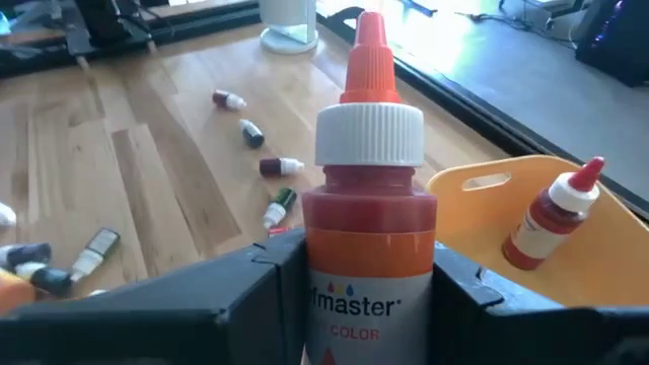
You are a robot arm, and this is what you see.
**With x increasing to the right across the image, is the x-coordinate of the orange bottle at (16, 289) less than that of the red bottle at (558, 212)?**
yes

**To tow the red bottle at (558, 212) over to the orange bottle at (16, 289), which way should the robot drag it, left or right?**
left

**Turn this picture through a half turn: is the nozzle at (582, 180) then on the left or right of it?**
left

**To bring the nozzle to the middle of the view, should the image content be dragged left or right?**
left

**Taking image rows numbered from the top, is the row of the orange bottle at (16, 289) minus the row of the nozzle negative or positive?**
positive

